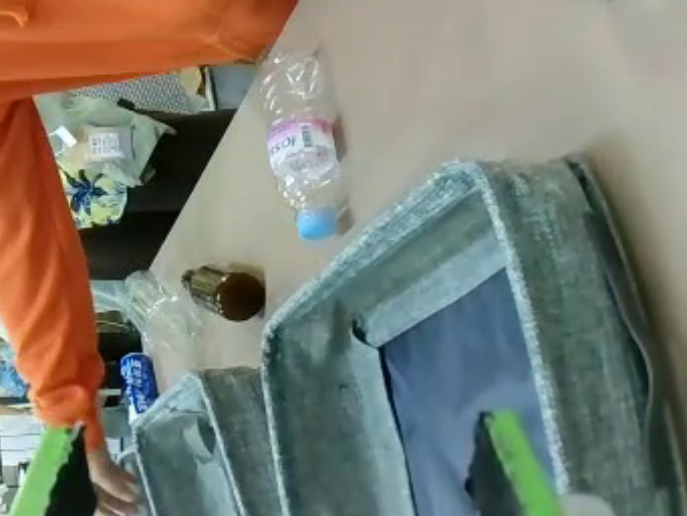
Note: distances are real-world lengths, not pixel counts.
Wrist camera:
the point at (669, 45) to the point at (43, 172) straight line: 62 centimeters
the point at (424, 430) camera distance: 49 centimeters
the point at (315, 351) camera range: 55 centimeters
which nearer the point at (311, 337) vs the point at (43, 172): the point at (311, 337)
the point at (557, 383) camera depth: 28 centimeters
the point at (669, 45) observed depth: 31 centimeters
